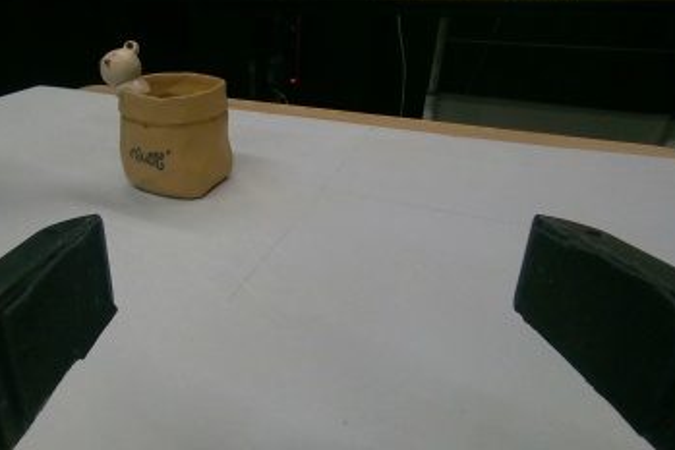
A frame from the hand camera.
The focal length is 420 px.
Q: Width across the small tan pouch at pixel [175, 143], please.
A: 8 cm.
